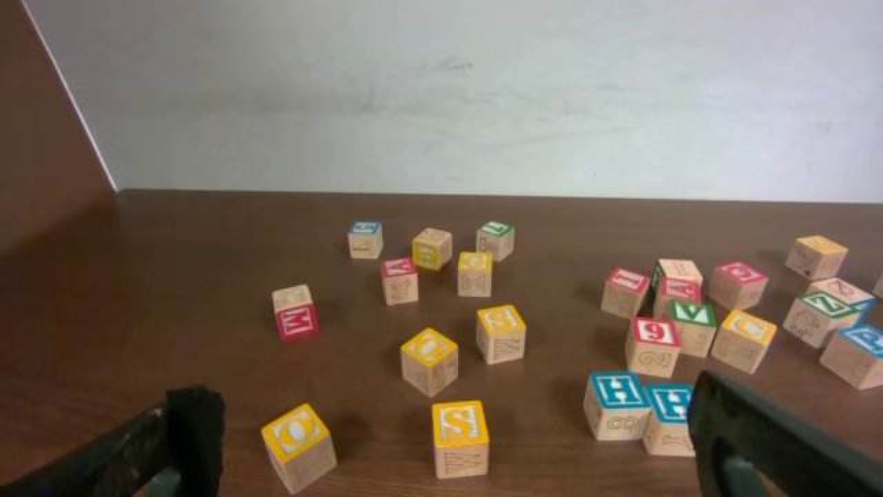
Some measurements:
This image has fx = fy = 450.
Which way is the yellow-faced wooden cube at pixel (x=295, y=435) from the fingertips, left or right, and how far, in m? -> 0.084 m to the left.
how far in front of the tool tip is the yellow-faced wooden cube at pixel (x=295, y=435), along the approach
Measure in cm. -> About 11.3 cm.
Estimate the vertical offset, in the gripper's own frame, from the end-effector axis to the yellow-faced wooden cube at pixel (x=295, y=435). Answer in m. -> 0.138 m down.
